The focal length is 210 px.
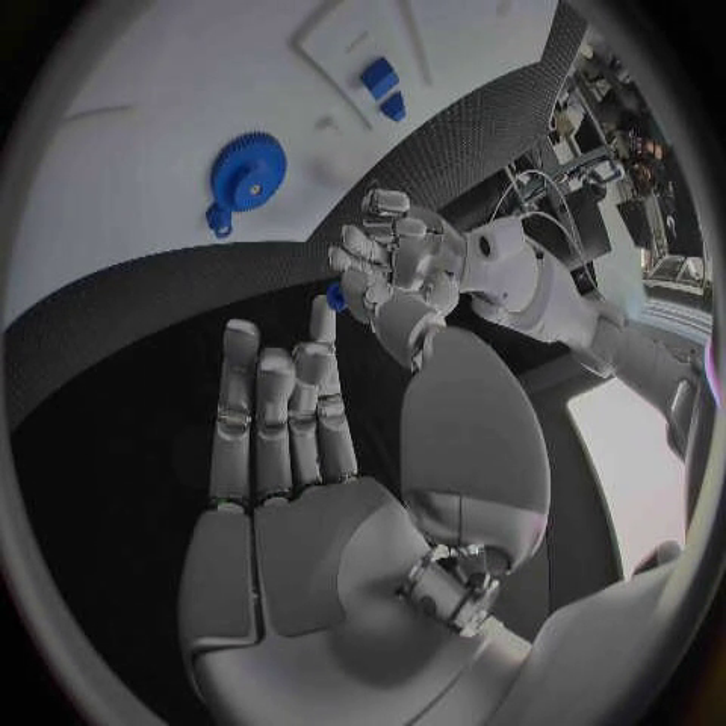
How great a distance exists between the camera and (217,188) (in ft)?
0.345

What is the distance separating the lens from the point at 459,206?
3.174ft

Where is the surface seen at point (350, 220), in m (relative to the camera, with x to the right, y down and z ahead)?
(-0.012, -0.197, 0.321)

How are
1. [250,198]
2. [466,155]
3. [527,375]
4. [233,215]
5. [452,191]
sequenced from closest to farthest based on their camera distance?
1. [250,198]
2. [233,215]
3. [466,155]
4. [452,191]
5. [527,375]

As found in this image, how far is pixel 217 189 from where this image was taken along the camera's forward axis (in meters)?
0.106

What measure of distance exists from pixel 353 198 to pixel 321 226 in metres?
0.059

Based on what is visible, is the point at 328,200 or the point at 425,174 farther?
the point at 425,174

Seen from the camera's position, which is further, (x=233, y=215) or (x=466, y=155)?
(x=466, y=155)

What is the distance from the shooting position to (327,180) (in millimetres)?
193

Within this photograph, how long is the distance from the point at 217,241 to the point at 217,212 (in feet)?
0.163

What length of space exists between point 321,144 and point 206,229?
121 mm

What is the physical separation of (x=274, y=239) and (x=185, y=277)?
119mm

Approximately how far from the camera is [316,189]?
19.8cm

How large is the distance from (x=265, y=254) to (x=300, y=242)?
60 millimetres

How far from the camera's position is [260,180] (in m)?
0.118

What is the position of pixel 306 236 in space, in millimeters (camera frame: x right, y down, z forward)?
(-78, -153, 284)

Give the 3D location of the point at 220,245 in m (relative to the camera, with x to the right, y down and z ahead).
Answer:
(-0.148, -0.100, 0.176)

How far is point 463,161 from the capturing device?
28.1 cm

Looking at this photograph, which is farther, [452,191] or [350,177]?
[452,191]

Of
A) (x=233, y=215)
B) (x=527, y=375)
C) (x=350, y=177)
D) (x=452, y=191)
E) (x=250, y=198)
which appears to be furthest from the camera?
(x=527, y=375)

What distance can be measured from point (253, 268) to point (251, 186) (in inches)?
6.65

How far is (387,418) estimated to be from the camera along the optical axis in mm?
1028

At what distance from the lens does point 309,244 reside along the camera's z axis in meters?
0.317
